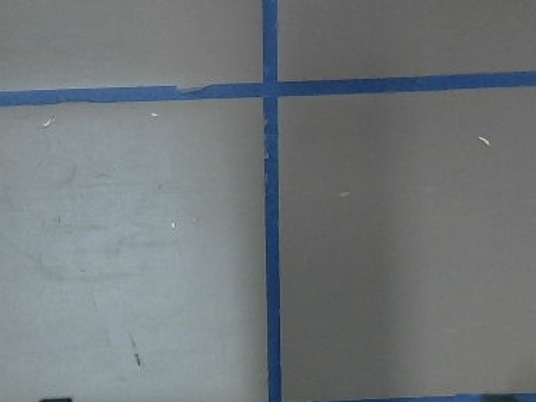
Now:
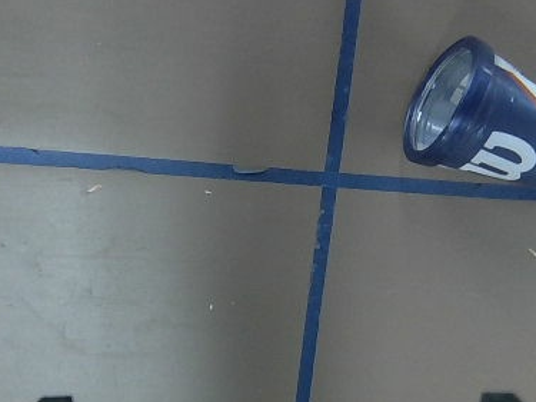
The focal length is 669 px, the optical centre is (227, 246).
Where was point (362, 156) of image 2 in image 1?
[297, 63]
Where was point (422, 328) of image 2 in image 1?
[381, 226]
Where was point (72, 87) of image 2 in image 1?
[15, 29]
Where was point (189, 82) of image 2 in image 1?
[122, 10]
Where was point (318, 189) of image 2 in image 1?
[259, 100]
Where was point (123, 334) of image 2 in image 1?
[95, 257]
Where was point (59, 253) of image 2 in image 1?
[26, 187]
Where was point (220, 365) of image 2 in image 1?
[190, 280]
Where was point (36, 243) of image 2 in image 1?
[4, 180]
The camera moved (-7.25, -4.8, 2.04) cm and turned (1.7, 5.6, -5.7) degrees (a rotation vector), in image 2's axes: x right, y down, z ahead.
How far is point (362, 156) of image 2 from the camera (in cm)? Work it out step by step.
In image 1: (297, 63)
Lens distortion: small
Without the rotation = (297, 63) rotated by (-1.7, -5.6, 5.7) degrees = (248, 90)
Parallax in x = 248 - 362 = -114 px
Pixels from centre = 248 - 227 = 21 px
Depth = (focal length * move right - pixels from centre * move ahead) / parallax = (669 * (-7.25) - 21 * 2.04) / (-114) = (-4850.25 - 42.84) / (-114) = -4893.09 / (-114) = 42.9 cm
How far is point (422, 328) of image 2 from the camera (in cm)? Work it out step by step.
In image 1: (381, 226)
Lens distortion: small
Without the rotation = (381, 226) rotated by (-1.7, -5.6, 5.7) degrees = (314, 258)
Parallax in x = 314 - 422 = -108 px
Pixels from centre = 314 - 227 = 87 px
Depth = (focal length * move right - pixels from centre * move ahead) / parallax = (669 * (-7.25) - 87 * 2.04) / (-108) = (-4850.25 - 177.48) / (-108) = -5027.73 / (-108) = 46.6 cm
